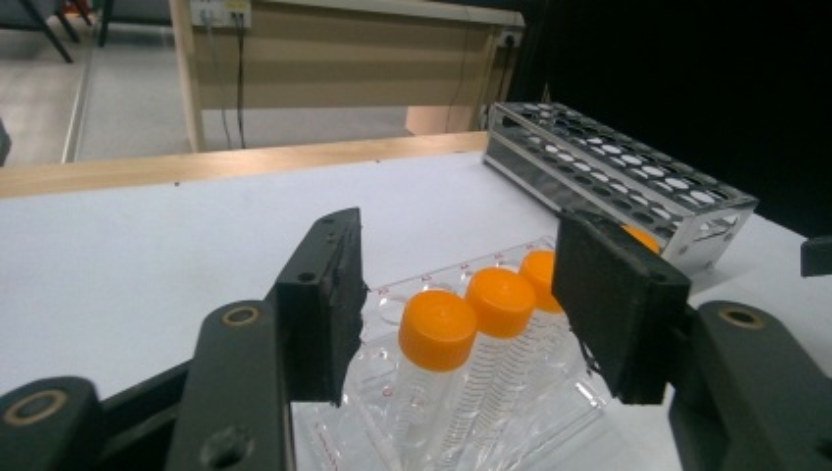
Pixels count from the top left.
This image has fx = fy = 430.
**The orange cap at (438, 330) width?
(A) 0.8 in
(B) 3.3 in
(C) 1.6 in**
A

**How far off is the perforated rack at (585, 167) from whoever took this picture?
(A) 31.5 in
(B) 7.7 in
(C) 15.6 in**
C

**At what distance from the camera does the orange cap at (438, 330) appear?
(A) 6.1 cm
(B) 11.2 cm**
B

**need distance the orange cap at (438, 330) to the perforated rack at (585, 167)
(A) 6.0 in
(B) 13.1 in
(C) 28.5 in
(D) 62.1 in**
B

